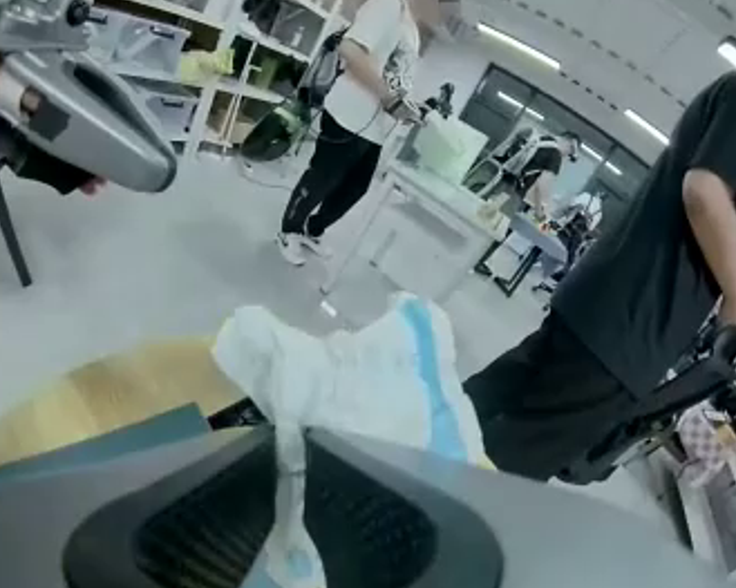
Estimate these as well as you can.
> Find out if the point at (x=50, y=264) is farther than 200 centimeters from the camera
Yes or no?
no
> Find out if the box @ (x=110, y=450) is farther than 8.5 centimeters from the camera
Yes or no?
yes
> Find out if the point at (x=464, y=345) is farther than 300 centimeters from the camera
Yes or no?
no
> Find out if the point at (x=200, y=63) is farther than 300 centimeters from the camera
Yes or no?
no
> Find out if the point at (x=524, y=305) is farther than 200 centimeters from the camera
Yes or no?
yes
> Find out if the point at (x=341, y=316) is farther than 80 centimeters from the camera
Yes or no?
yes
